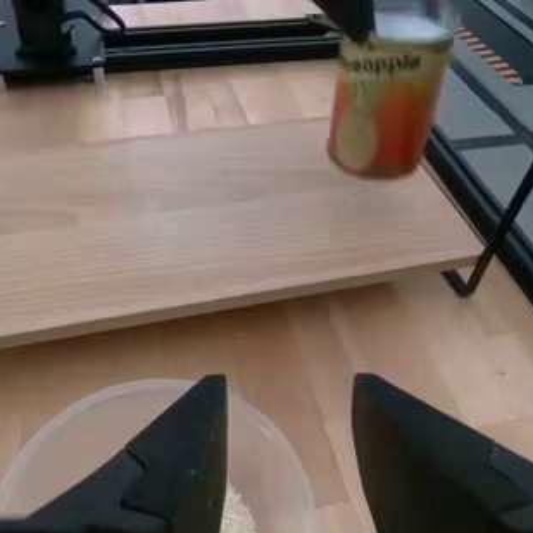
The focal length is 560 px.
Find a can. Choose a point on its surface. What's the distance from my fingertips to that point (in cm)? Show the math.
Where the fingertips would meet: at (301, 404), depth ≈ 10.9 cm
Can: at (388, 100), depth ≈ 33.8 cm
Forward = object depth − fingertip depth = 33.8 − 10.9 = 22.9 cm
Right of the fingertips ≈ 7.5 cm
Down from the fingertips ≈ -14.4 cm
Total distance = √(forward² + right² + down²) = √(22.9² + 7.5² + (-14.4)²) = 28.1 cm
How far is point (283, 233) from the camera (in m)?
0.41
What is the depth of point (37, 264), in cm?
38.1
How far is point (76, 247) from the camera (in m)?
0.39
